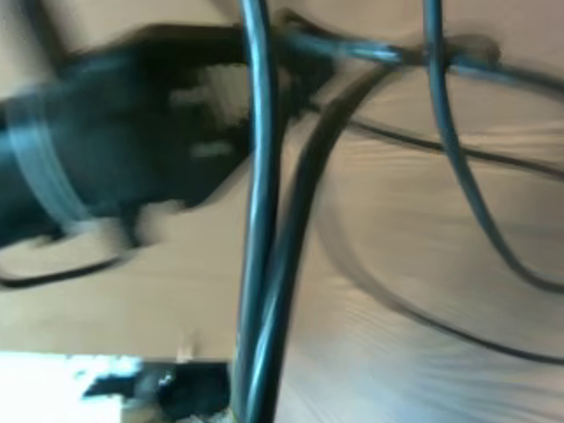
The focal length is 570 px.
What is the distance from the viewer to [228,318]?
100.1 centimetres

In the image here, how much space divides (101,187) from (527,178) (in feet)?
1.131

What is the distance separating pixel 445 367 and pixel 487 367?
5.3cm

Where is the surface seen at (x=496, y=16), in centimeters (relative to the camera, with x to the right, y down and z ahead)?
(17.8, -16.2, 49.4)

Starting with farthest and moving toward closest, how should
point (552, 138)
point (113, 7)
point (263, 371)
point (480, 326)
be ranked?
1. point (113, 7)
2. point (480, 326)
3. point (552, 138)
4. point (263, 371)

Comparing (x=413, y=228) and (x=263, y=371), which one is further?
(x=413, y=228)

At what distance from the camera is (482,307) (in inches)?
18.47

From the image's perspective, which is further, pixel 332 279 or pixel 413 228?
pixel 332 279

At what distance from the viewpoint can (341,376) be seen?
67.5 centimetres

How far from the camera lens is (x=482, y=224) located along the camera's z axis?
0.481 meters

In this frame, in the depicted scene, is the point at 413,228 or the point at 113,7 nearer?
the point at 413,228

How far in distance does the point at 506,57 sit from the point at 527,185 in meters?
0.112

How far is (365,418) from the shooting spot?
24.17 inches

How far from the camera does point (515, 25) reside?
473 mm

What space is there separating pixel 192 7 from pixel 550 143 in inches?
27.31

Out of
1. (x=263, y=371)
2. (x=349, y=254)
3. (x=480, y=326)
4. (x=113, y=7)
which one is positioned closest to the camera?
(x=263, y=371)

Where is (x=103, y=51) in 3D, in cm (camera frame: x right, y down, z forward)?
(-6.0, -5.4, 19.3)

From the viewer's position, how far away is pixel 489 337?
45.6 cm

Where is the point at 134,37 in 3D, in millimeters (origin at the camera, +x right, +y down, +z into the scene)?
(-51, -60, 198)

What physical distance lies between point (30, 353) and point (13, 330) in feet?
0.151

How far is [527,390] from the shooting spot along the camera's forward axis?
1.359 feet

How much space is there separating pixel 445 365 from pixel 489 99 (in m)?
0.231

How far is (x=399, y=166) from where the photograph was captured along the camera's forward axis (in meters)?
0.610
